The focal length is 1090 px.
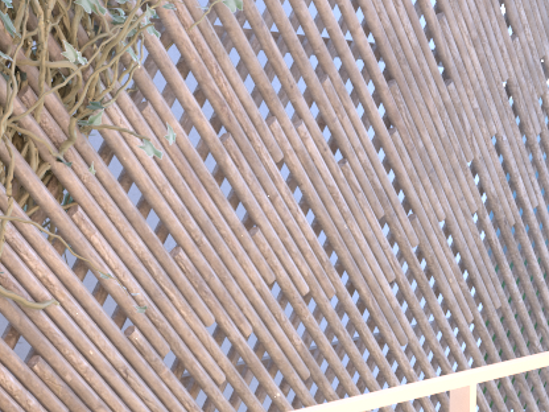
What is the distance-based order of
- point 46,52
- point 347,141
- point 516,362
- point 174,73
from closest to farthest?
point 516,362 < point 46,52 < point 174,73 < point 347,141

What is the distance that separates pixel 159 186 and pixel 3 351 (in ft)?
1.98

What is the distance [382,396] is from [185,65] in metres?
2.21

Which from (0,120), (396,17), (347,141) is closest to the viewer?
(0,120)

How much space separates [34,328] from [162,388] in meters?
0.42

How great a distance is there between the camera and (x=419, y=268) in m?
3.65

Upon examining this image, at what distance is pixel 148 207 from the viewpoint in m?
2.77

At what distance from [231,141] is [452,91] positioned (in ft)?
3.58

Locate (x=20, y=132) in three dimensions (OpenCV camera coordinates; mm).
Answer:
(-512, -148, 2443)

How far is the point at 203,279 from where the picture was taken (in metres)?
2.85

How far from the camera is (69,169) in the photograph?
8.17 ft

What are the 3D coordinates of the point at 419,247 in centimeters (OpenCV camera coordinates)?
(44, 13, 369)

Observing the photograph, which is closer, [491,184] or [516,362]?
[516,362]

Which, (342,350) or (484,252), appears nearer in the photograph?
(342,350)

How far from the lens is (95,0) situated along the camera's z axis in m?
2.54

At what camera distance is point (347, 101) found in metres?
3.36

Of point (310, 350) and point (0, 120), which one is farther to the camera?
point (310, 350)

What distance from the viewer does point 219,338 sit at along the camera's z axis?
2.95 meters

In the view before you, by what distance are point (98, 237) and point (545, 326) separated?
233cm

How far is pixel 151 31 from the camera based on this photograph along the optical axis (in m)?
2.67

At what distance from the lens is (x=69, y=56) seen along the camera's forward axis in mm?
2176

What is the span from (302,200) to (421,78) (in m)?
0.58

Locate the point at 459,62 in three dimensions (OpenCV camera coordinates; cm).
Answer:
(53, -37, 385)
